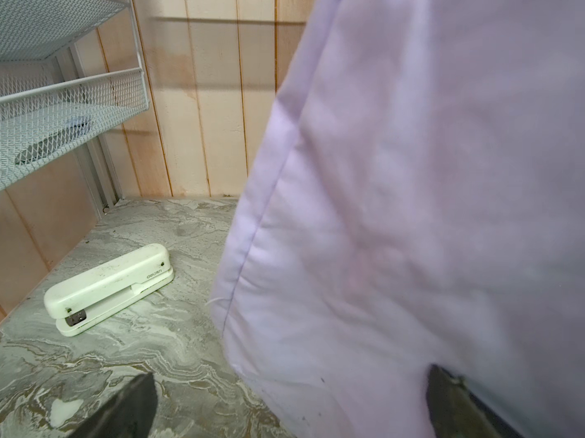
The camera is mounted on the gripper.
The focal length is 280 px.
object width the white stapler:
4.5 centimeters.
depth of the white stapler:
25.8 centimeters.
